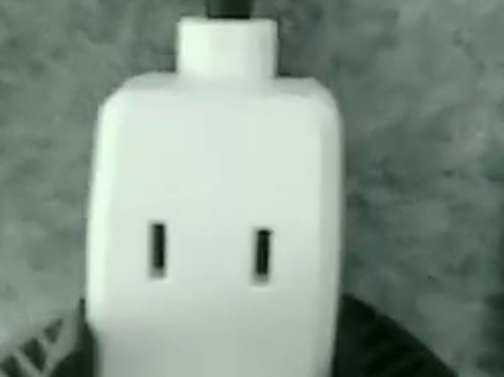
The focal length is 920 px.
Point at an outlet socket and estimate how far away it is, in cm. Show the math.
Pixel: (213, 227)
Edges: (87, 244), (340, 261)
Size in the image = √((340 - 87)² + (261 - 244)²) = 254 px
Physical size ≈ 3.0 cm
Depth = focal length · physical size / size in the image = 920 · 3.0 / 254 = 10.9 cm
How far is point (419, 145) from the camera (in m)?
0.12
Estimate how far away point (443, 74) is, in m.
0.12
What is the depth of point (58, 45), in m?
0.12
